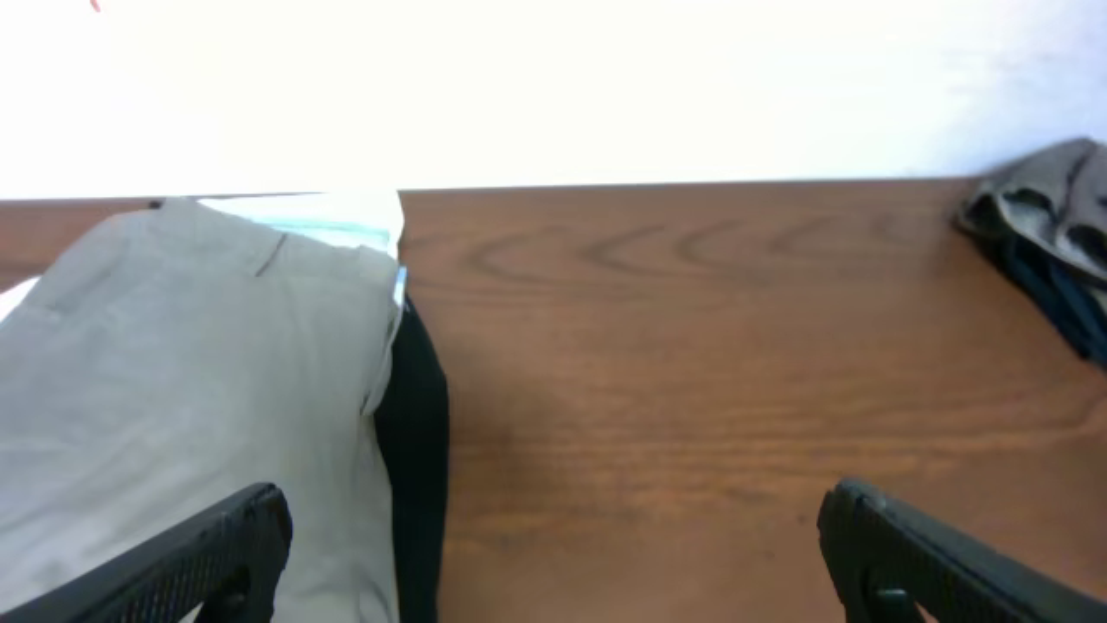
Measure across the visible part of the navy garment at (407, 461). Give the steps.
Actual size ≈ 4.1 cm
Edges: (384, 461), (447, 461)
Apparent size = 447 - 384 = 63 px
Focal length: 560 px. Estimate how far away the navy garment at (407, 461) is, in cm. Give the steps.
Depth = focal length · actual size / apparent size = 560 · 4.1 / 63 = 36.4 cm
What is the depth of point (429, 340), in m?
0.434
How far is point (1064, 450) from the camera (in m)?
0.451
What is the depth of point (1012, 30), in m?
0.556
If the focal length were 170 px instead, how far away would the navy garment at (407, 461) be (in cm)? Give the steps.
Depth = focal length · actual size / apparent size = 170 · 4.1 / 63 = 11.1 cm
